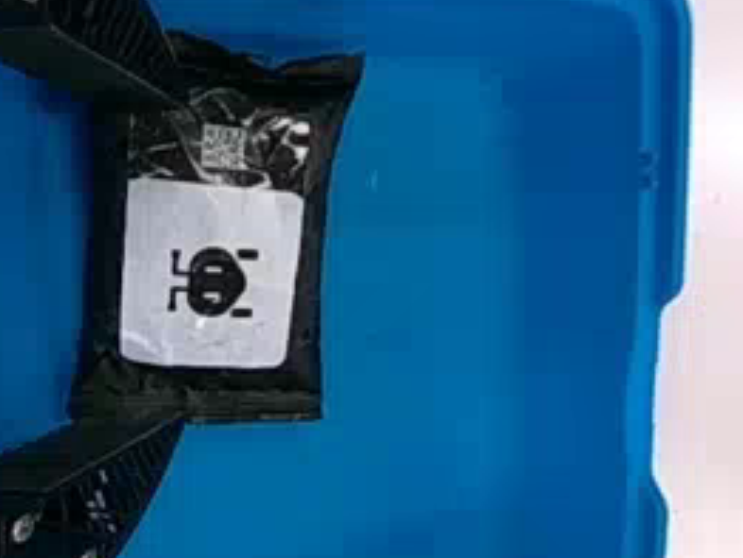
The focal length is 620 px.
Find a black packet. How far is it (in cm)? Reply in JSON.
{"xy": [202, 335], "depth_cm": 20.6}
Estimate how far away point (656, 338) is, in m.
0.238
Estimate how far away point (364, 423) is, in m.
0.271
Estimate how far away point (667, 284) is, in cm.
23.0
